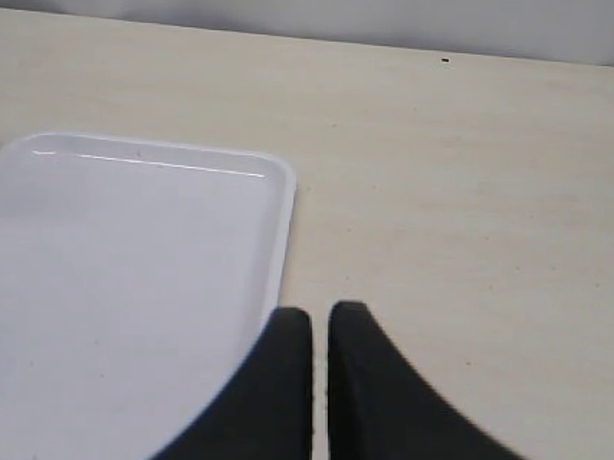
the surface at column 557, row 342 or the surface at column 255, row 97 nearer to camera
the surface at column 557, row 342
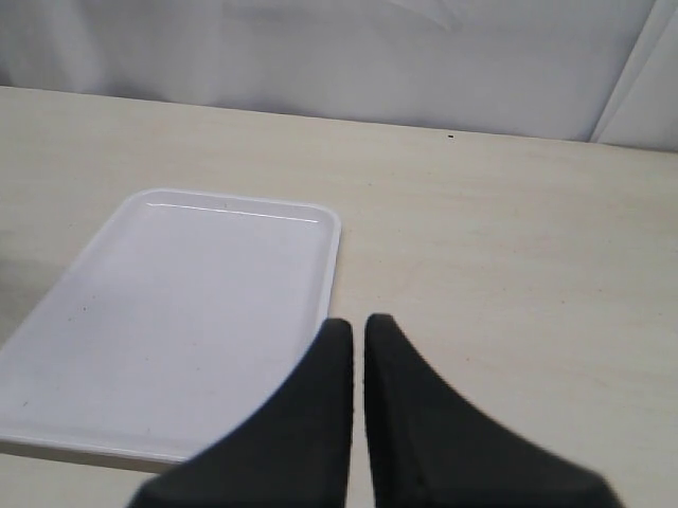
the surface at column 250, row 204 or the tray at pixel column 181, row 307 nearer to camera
the tray at pixel column 181, row 307
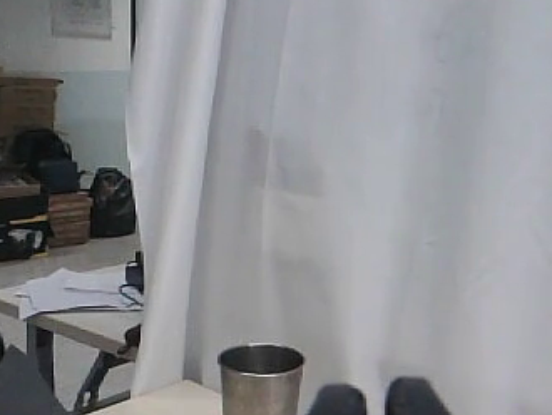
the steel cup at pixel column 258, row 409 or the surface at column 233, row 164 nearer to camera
the steel cup at pixel column 258, row 409
